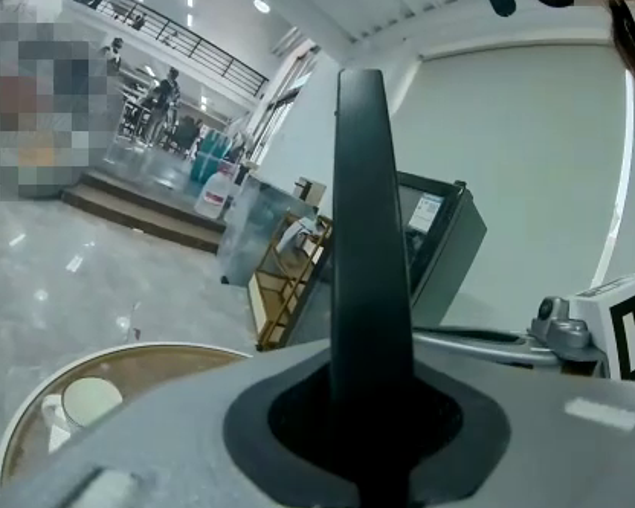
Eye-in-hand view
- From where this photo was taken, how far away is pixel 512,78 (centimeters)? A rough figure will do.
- 94 centimeters
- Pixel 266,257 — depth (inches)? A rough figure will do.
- 68 inches
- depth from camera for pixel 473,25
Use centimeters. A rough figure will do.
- 102 centimeters
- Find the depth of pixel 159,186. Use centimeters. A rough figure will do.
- 230 centimeters
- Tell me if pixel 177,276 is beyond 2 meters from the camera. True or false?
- False
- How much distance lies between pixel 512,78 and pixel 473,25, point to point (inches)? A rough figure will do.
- 26 inches
